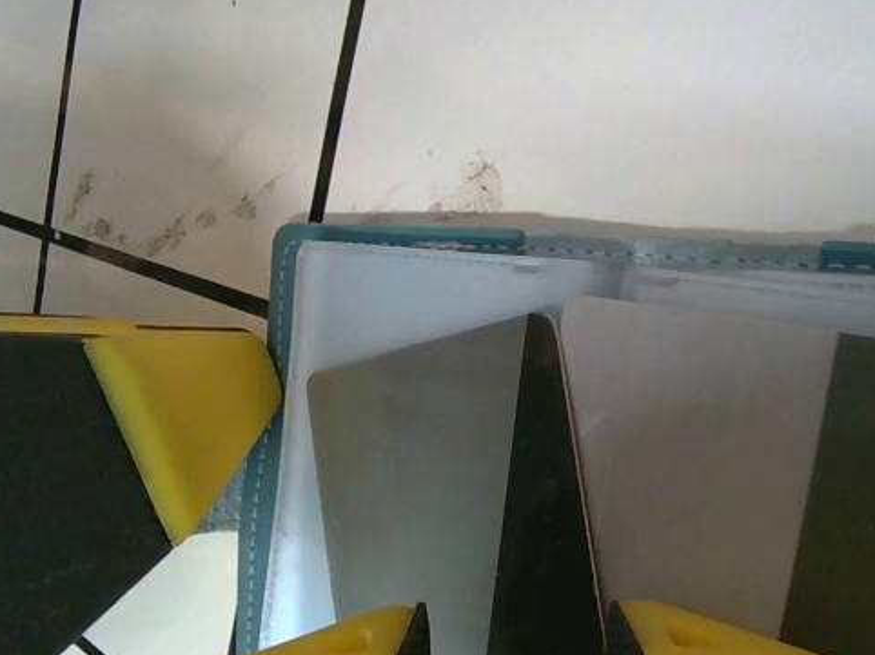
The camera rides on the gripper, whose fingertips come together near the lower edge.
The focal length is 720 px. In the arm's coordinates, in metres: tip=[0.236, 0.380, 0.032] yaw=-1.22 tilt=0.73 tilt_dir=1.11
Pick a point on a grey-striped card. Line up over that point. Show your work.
Grey-striped card: at (806, 487)
Where the gripper would land: (553, 622)
Gap right in the image ≈ 0.034 m
Gap up in the image ≈ 0.021 m
Image right, in the arm's axes = (cos(yaw), sin(yaw)) = (cos(-1.22), sin(-1.22)) = (0.344, -0.939)
Image up, in the arm's axes = (-sin(yaw), cos(yaw)) = (0.939, 0.344)
Move = gap right × image right + gap up × image up = 0.034 × (0.344, -0.939) + 0.021 × (0.939, 0.344) = (0.031, -0.025) m
Target = tip + move = (0.236, 0.380) + (0.031, -0.025) = (0.267, 0.355) m
Distance to move = √(0.031² + (-0.025)²) = 0.040 m
Already lined up (within 0.02 m)? 0.040 ≥ 0.02, so no
